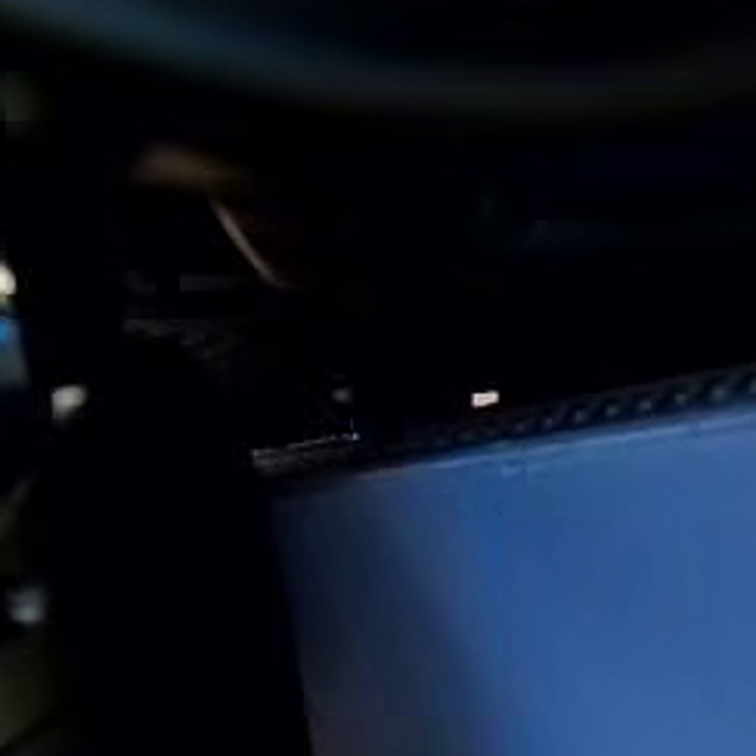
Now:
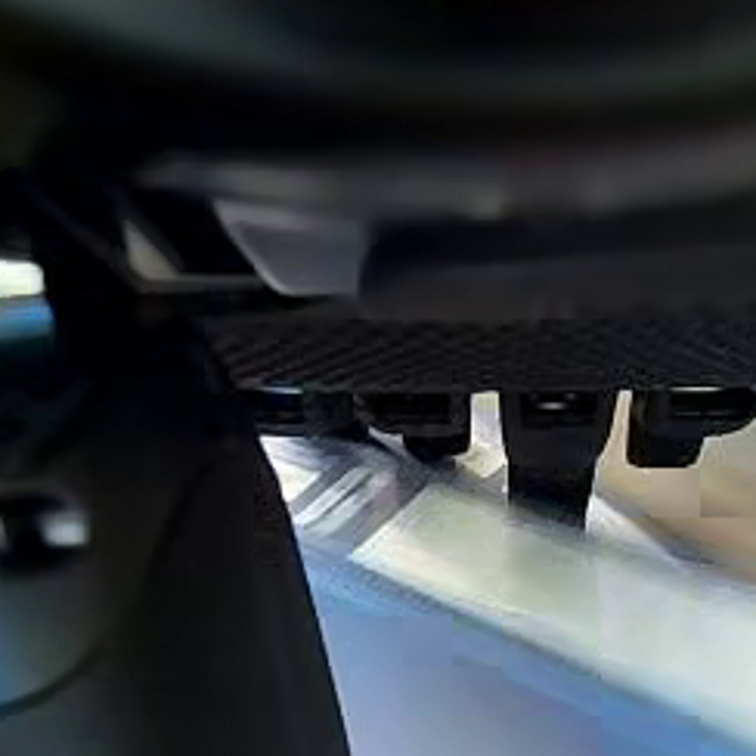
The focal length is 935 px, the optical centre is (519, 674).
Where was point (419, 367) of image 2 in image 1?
on the gripper
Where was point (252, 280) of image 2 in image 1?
on the gripper
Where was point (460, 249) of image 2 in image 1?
on the gripper
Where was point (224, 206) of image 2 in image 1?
on the gripper
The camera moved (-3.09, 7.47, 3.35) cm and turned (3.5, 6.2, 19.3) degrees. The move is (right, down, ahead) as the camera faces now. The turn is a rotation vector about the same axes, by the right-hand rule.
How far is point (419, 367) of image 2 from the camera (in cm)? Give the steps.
Match in image 1: it moves with the camera, so can't triangulate
Depth ≈ 7.0 cm
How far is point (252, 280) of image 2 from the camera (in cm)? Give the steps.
Match in image 1: it moves with the camera, so can't triangulate
Depth ≈ 5.3 cm
